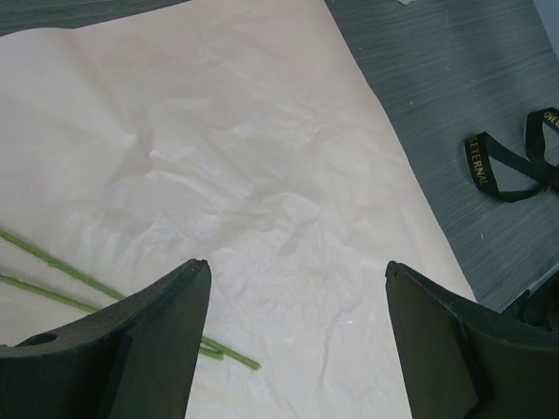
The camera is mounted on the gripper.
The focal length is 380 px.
1. Which half of the photo should I crop off to remove the stem located at (26, 246), left or right?
(A) left (B) right
(A) left
2. If the stem located at (26, 246) were pushed directly away from the centre of the photo, which way would it move in the image, left or right?
(A) right (B) left
(B) left
